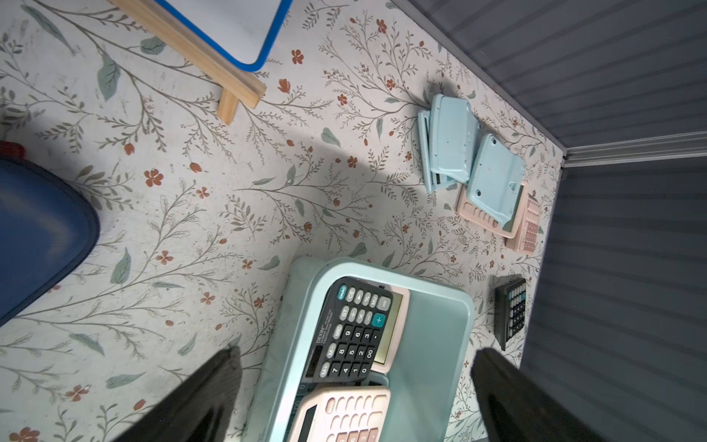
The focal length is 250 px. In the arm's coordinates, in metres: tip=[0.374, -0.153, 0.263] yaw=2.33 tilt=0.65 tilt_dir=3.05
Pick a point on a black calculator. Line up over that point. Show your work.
Black calculator: at (352, 329)
Where the gripper would land: (254, 253)
Gap right in the image ≈ 0.102 m
Gap up in the image ≈ -0.087 m
Image right, in the arm's axes = (cos(yaw), sin(yaw)) = (cos(2.33), sin(2.33)) = (-0.688, 0.725)
Image up, in the arm's axes = (-sin(yaw), cos(yaw)) = (-0.725, -0.688)
Move = gap right × image right + gap up × image up = 0.102 × (-0.688, 0.725) + (-0.087) × (-0.725, -0.688) = (-0.007, 0.134) m
New position = tip + move = (0.374, -0.153) + (-0.007, 0.134) = (0.367, -0.019) m
Length of the move = √((-0.007)² + 0.134²) = 0.134 m
Lined up before the move (within 0.02 m)? 0.134 ≥ 0.02, so no
